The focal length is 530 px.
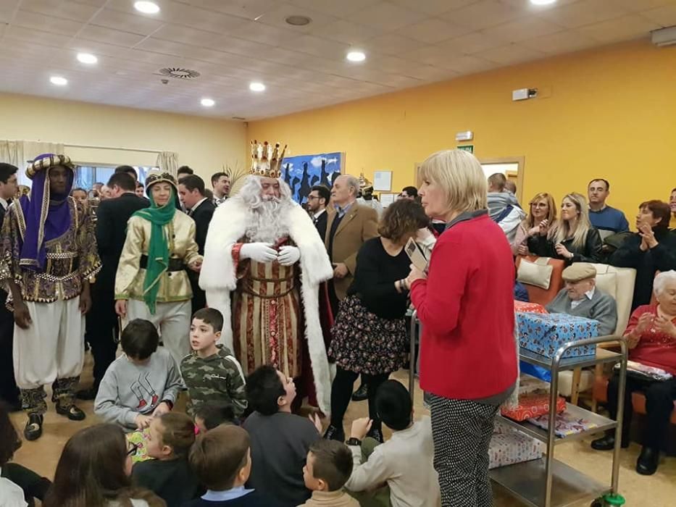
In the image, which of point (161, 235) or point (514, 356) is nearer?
point (514, 356)

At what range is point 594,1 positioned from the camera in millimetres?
3885

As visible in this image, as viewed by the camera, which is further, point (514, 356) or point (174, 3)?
point (174, 3)

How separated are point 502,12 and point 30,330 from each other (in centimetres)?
400

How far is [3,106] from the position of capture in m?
8.27

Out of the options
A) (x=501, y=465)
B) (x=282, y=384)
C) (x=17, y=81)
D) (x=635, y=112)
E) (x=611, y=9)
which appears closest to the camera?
(x=282, y=384)

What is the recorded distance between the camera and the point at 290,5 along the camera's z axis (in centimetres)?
417

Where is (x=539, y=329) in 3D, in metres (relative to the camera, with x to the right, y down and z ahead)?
(0.84, 0.31, 2.19)

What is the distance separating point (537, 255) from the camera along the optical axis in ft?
13.7

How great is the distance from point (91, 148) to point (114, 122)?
634 mm

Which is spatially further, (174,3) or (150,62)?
(150,62)

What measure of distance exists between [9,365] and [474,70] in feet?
17.4

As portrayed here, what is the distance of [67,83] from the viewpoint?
743 centimetres

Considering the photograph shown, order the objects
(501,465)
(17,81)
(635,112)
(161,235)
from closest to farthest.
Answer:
(501,465), (161,235), (635,112), (17,81)

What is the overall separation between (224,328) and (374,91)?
5.42 metres

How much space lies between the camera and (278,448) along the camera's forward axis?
73.7 inches

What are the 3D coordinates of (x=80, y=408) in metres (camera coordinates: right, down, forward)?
(-1.63, 0.98, 3.33)

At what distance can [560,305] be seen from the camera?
11.3ft

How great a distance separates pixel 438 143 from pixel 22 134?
21.6 ft

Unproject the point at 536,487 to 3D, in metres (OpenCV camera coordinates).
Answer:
(0.85, 1.00, 2.26)

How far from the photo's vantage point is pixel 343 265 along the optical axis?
3.45 meters

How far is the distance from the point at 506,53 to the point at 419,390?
3.51m

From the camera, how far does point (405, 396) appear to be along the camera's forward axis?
1.96 meters
